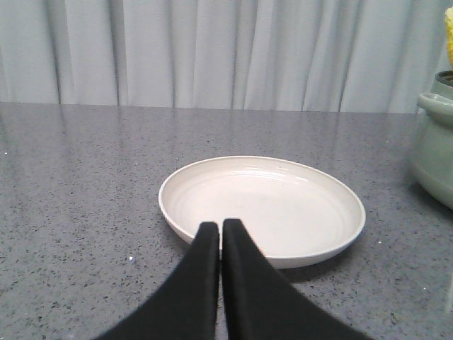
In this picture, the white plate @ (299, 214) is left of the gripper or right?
Right.
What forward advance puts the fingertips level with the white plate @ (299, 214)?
20.8 cm.
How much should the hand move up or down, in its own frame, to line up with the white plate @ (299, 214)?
11.5 cm down.
